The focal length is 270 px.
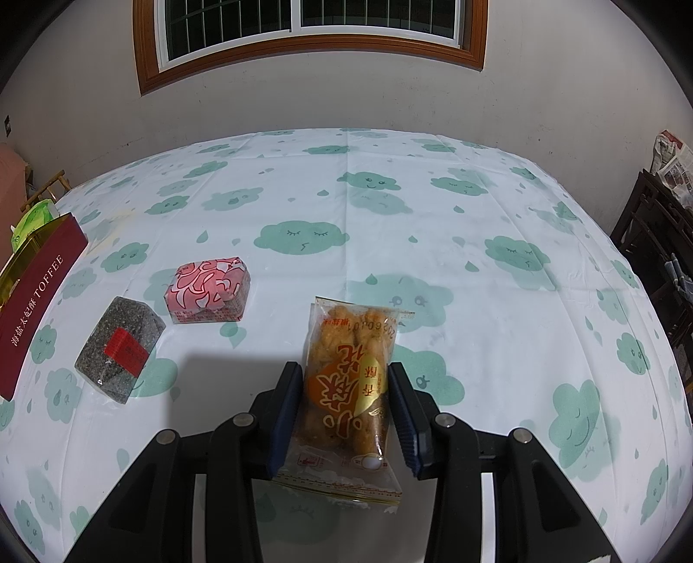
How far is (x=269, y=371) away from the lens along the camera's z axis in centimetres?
12.9

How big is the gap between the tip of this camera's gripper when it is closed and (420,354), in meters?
0.04

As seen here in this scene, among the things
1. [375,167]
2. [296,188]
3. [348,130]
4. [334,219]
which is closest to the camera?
[334,219]

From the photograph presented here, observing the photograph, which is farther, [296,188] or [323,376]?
[296,188]

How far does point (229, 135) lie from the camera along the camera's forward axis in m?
0.94

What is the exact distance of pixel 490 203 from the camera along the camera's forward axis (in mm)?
247

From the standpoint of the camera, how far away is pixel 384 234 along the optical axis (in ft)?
0.66

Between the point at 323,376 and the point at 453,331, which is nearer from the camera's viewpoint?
the point at 323,376

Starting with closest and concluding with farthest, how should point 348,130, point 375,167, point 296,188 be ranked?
1. point 296,188
2. point 375,167
3. point 348,130

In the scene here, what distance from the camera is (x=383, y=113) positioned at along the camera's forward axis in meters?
0.89

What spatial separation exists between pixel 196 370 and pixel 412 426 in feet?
0.38

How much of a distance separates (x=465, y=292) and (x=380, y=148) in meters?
0.28

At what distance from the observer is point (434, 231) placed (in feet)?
0.67

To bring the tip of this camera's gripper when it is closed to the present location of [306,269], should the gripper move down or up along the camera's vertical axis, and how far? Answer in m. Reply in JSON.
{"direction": "up", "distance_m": 0.057}

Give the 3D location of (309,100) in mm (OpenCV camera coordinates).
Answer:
(-128, -805, 852)

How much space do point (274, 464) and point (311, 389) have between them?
4.0 cm

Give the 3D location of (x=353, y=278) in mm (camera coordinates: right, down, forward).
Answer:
(7, -13, 170)

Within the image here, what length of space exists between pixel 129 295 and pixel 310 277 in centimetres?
14.9

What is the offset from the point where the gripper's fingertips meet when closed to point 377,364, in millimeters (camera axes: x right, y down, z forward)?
(13, -10, -23)

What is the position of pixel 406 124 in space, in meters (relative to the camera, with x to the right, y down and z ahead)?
(0.272, -0.736, 0.916)

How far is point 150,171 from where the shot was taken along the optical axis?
34.9 cm

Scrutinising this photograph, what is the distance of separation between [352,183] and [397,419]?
0.24 m

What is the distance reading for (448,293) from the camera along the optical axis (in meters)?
0.16

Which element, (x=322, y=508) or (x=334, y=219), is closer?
(x=322, y=508)

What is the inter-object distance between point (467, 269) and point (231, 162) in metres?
0.34

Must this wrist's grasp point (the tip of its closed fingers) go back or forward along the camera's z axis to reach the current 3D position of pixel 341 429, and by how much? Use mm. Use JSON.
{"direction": "back", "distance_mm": 38}

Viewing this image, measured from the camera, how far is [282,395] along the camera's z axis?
88mm
